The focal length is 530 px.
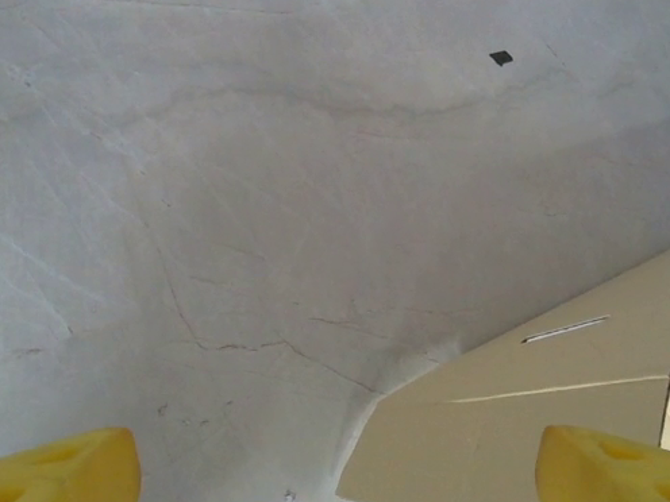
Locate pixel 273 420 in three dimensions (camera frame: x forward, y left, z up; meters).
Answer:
(0.212, 0.025, -0.068)

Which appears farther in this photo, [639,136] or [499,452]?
[639,136]

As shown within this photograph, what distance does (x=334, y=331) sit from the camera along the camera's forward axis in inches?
9.16

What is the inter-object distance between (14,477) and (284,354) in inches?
5.98

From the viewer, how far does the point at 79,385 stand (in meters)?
0.190

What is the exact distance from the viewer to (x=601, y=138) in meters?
0.335

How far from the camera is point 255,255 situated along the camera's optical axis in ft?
0.748

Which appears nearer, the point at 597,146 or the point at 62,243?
the point at 62,243

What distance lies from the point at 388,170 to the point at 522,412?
148mm

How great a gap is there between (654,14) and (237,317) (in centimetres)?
39.0

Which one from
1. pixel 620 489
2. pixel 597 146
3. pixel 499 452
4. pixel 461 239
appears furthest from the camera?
pixel 597 146

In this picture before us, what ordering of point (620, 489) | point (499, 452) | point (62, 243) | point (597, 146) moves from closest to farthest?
point (620, 489) < point (499, 452) < point (62, 243) < point (597, 146)

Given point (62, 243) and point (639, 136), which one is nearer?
point (62, 243)

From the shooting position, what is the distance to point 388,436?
7.76 inches

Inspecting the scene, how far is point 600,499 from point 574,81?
32.4 centimetres

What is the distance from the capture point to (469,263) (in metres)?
0.270

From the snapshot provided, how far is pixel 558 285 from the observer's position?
28.8 cm

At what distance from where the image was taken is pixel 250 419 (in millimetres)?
209

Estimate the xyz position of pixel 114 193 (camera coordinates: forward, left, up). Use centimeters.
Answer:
(21.2, 8.9, 2.3)

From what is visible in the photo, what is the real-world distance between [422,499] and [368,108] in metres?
0.187

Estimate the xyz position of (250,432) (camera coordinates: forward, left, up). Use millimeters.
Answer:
(208, 33, -72)

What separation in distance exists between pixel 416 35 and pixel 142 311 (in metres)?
0.210

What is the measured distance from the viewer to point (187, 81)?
0.237m
